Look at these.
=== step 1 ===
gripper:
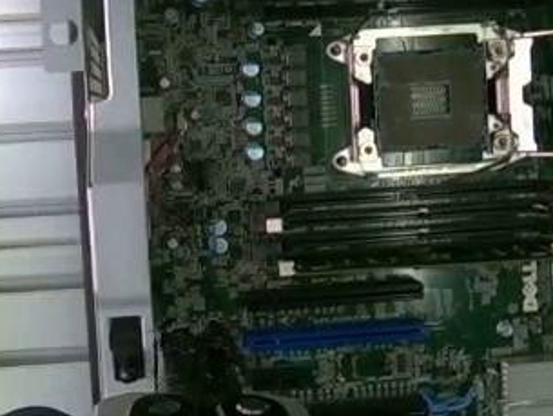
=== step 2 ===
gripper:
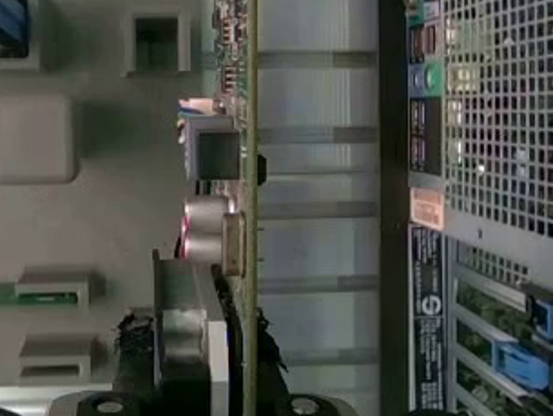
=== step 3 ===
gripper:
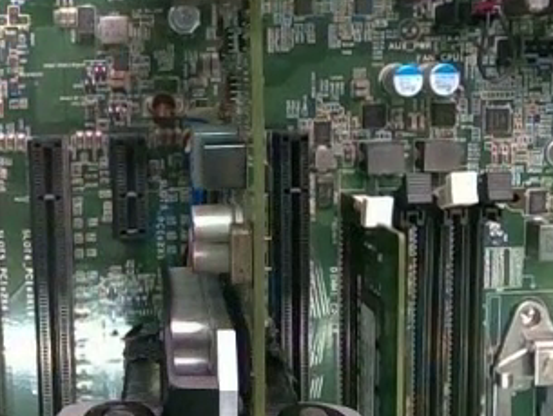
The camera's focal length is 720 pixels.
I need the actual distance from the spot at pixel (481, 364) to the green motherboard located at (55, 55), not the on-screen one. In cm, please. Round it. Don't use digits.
fourteen centimetres
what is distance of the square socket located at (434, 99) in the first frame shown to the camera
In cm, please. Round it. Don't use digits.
thirty-seven centimetres
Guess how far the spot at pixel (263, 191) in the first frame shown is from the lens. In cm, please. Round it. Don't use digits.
thirty-six centimetres
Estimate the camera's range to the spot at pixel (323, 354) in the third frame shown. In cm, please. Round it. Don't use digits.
twenty centimetres
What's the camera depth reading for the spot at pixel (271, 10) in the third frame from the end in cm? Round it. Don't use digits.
thirty-five centimetres
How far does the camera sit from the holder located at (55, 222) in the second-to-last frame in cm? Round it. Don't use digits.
thirty-six centimetres
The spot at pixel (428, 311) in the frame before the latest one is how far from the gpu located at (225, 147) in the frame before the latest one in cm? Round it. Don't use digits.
twenty-seven centimetres
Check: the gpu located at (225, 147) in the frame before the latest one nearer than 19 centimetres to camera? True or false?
true
